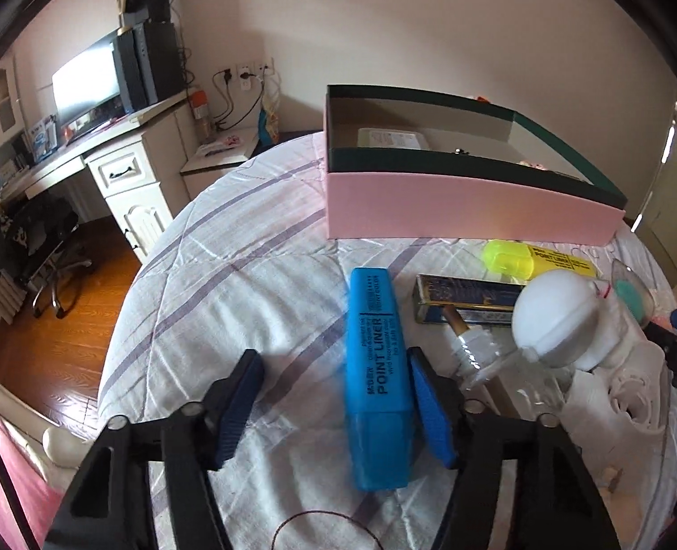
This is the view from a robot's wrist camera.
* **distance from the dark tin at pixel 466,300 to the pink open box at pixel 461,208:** 6.3 centimeters
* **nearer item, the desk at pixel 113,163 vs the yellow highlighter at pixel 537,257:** The yellow highlighter
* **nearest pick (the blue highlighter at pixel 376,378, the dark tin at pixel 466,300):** The blue highlighter
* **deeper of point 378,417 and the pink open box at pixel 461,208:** The pink open box at pixel 461,208
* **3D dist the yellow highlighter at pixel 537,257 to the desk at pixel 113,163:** 109.0 centimeters
